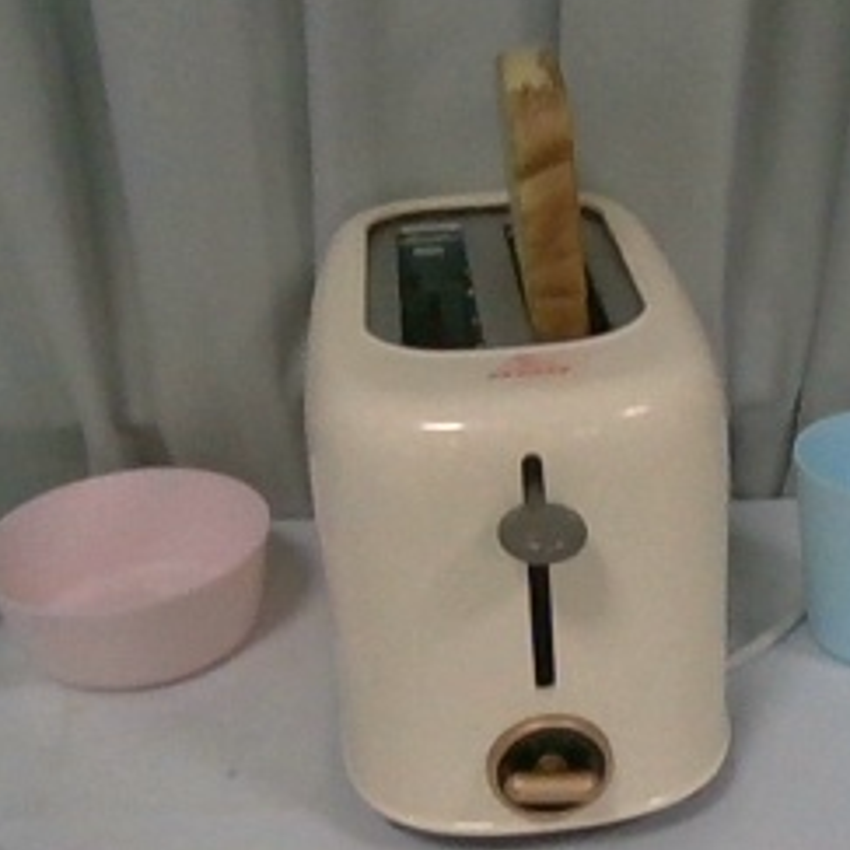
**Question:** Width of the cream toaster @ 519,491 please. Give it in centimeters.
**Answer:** 12.4 centimeters

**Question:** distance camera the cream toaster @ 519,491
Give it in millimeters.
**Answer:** 396 millimeters

